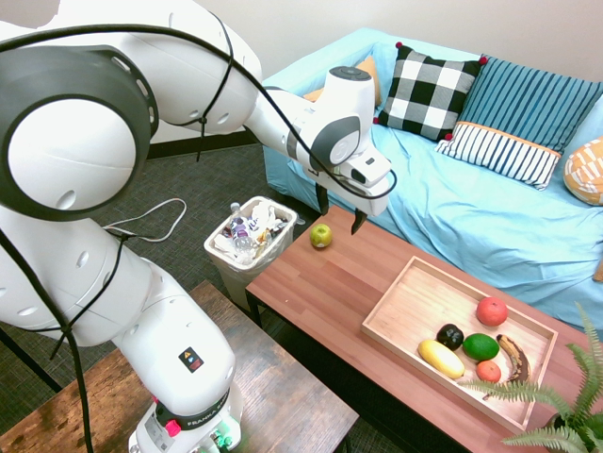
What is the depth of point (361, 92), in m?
0.58
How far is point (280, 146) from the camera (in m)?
0.60
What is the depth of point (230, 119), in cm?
38.0
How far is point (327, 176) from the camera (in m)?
0.76
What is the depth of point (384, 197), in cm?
70.1
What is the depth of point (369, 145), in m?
0.69
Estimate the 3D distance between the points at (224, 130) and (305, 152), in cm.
19.1
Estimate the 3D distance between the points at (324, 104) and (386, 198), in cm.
23.4
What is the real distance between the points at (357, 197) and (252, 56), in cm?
40.4
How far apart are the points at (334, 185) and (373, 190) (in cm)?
10.7
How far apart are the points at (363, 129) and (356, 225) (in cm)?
22.6
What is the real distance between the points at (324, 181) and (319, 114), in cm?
23.0
